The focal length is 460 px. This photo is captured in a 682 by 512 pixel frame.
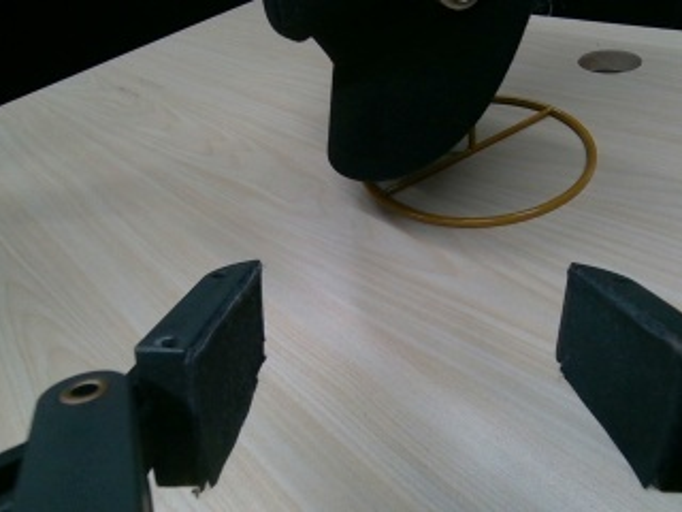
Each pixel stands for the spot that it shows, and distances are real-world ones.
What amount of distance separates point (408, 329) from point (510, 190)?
0.121 meters

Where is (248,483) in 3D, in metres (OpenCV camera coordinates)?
(-0.037, 0.090, 0.186)

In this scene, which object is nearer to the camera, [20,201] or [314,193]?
[314,193]

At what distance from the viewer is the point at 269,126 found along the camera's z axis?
40.7 cm

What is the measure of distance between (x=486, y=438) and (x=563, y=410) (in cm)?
3.3

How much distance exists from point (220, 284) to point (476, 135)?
29.3cm

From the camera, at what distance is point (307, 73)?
0.478 metres

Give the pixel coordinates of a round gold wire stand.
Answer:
(495, 169)

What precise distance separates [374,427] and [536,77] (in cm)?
33.1

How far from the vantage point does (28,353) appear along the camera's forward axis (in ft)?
0.863

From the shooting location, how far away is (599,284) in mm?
85

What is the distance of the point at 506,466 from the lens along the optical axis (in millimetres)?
170

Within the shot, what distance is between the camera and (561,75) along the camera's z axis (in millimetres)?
379

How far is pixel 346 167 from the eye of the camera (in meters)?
0.255

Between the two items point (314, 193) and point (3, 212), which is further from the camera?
point (3, 212)

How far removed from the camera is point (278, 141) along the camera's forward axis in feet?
1.265

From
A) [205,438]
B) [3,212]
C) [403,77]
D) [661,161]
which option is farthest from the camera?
[3,212]

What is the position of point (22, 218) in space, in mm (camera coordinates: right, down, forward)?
(-247, -29, 371)
